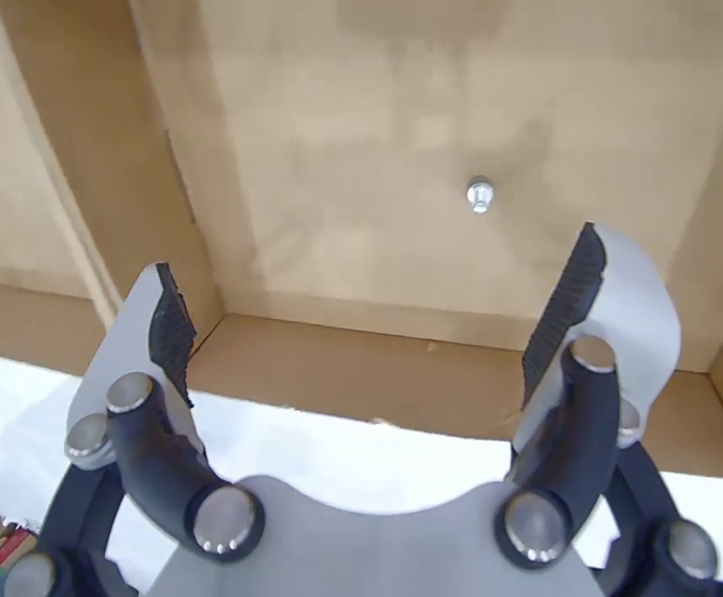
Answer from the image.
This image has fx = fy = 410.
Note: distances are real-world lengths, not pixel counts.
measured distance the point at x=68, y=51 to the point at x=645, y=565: 24.0 cm
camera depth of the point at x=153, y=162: 21.1 cm
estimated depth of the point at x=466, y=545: 6.0 cm
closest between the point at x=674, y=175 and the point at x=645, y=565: The point at x=645, y=565
